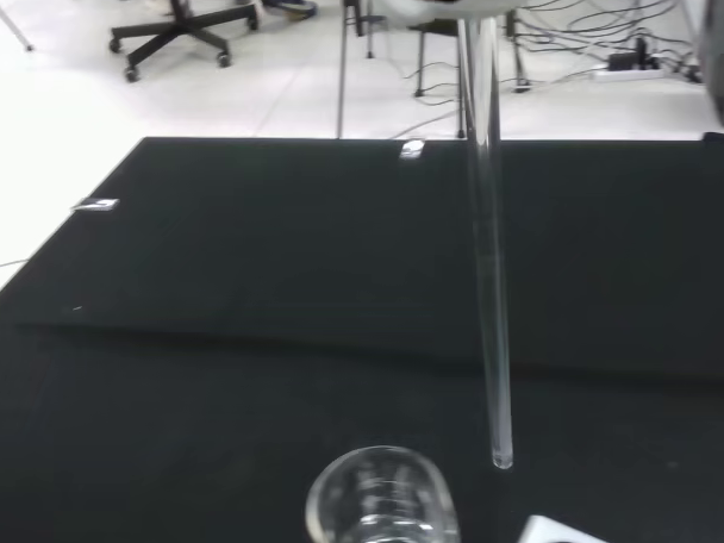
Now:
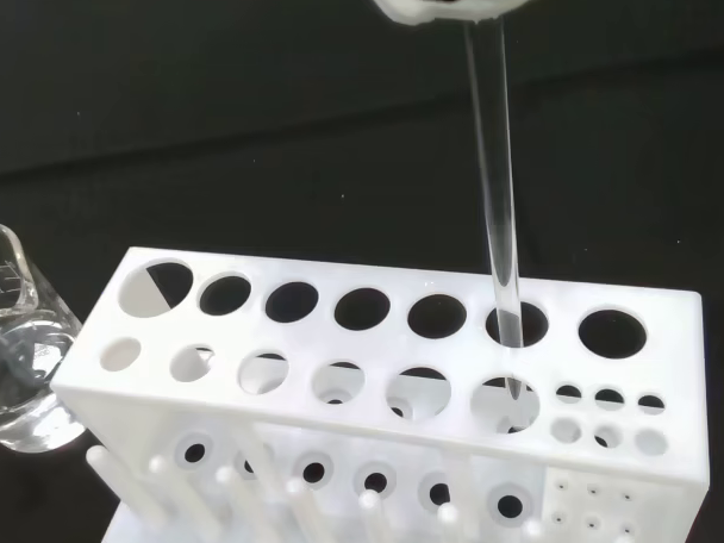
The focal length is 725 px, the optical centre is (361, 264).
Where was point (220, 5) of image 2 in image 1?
[541, 221]
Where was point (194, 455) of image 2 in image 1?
out of view
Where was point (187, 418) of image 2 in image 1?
out of view
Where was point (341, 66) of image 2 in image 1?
[666, 317]
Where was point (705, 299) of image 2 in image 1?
out of view
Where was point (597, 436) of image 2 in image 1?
out of view
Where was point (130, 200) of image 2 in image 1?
[461, 407]
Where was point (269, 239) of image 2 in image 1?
[602, 493]
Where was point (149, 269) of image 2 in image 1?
[555, 542]
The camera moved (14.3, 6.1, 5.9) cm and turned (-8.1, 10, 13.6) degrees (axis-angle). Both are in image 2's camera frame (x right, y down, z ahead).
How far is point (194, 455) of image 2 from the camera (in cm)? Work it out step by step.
Match in image 1: out of view, so can't triangulate
Depth by eye ≈ 34.0 cm
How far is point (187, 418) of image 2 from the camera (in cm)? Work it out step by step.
Match in image 1: out of view, so can't triangulate
Depth by eye ≈ 33.9 cm
